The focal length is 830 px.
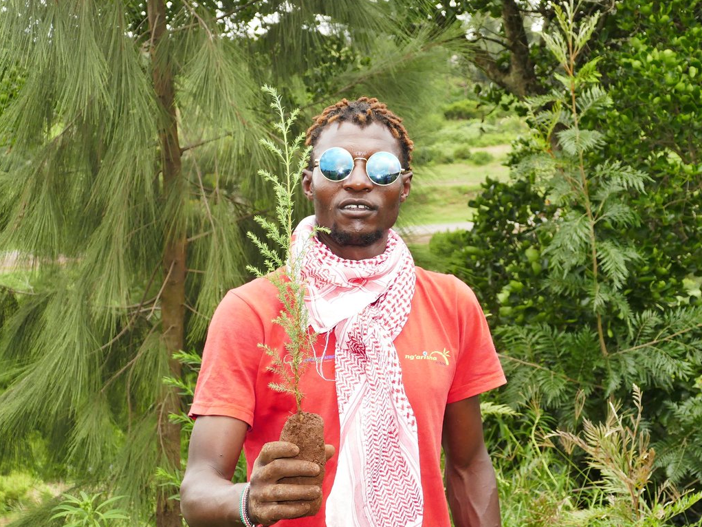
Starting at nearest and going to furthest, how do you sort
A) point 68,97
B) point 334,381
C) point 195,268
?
point 334,381 < point 68,97 < point 195,268

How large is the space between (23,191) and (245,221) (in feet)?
3.04

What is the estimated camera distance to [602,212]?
11.2 ft

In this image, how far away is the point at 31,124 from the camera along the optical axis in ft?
11.2

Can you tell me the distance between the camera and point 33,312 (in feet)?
12.8

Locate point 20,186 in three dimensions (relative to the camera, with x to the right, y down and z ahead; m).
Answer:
(-1.38, -0.32, 3.51)

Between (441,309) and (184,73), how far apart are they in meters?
1.96

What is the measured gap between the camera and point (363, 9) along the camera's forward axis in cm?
364

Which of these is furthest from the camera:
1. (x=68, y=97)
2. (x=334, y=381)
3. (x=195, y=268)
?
(x=195, y=268)

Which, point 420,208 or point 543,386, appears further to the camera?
point 420,208

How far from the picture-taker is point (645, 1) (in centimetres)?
372

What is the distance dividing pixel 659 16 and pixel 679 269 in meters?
1.11

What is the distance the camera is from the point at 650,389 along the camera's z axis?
351cm

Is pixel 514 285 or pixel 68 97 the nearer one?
pixel 68 97

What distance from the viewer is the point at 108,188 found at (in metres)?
3.38

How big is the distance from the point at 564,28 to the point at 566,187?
624 mm

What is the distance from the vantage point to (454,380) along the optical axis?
1.75 meters

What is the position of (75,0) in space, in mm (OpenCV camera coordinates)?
(-996, -953, 3044)

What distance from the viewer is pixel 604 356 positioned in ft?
11.0

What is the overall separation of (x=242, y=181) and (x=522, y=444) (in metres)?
1.76

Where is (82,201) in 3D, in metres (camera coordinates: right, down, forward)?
(-1.13, -0.26, 3.53)

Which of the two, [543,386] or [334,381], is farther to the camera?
[543,386]

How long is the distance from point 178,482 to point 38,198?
1355 mm
